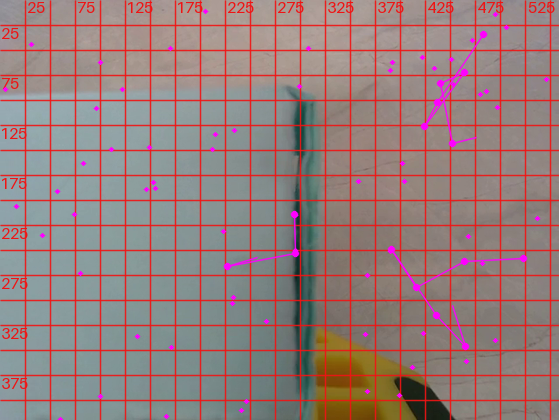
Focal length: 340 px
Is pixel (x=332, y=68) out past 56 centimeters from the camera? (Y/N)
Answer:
N
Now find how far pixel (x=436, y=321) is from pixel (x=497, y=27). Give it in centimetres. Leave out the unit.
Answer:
22.1
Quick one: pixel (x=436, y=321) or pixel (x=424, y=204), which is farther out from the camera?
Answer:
pixel (x=424, y=204)
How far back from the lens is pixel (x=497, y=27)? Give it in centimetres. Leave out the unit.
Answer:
25.1
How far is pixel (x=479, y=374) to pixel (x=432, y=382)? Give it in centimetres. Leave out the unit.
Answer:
2.2
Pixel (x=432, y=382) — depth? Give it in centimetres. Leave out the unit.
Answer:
16.8
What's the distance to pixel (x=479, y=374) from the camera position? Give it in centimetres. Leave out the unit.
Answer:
16.6
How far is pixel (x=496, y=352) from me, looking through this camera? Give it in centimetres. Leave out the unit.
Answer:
16.8
